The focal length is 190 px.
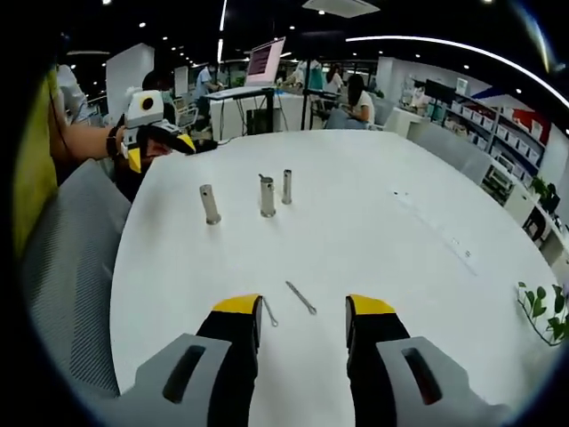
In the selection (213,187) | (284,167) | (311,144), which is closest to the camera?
(213,187)

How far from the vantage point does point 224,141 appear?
0.581 m

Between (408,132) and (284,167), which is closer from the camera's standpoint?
(284,167)

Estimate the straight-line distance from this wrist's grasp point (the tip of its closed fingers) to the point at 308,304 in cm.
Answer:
8.5

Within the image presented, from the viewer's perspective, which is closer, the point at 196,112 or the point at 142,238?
the point at 142,238

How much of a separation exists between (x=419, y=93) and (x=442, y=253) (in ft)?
16.147

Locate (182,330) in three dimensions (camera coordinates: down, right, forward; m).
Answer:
(0.130, -0.127, 0.154)

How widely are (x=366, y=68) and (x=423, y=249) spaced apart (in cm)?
644.1

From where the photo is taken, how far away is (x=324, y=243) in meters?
0.273

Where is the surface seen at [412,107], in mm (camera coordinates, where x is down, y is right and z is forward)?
(-2573, 2785, 3304)

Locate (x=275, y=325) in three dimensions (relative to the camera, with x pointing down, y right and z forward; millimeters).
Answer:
(118, -22, 177)

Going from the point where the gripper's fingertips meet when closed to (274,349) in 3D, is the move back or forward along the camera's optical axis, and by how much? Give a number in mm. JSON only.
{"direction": "forward", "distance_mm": 31}

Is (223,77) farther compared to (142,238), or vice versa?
(223,77)

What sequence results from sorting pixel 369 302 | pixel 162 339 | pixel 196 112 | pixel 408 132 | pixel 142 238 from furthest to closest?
pixel 408 132
pixel 196 112
pixel 142 238
pixel 162 339
pixel 369 302

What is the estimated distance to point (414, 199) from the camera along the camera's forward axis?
1.268 feet

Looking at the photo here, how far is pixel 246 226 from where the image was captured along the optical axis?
0.289 m

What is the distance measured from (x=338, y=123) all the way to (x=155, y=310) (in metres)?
1.958

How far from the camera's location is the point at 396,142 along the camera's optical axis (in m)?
0.763

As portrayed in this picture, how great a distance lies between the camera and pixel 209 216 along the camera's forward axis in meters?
0.277

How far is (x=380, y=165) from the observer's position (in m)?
0.520

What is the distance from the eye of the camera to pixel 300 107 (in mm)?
1895

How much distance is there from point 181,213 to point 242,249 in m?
0.150

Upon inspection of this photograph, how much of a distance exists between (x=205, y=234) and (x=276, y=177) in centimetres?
20.5

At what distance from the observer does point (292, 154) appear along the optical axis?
0.518 metres

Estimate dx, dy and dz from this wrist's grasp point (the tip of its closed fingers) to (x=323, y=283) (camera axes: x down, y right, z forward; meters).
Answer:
(0.023, 0.030, 0.096)

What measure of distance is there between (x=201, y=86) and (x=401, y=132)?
385.2 centimetres

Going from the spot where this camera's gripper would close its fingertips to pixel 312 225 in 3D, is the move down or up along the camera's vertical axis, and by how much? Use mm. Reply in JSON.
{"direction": "up", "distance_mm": 45}
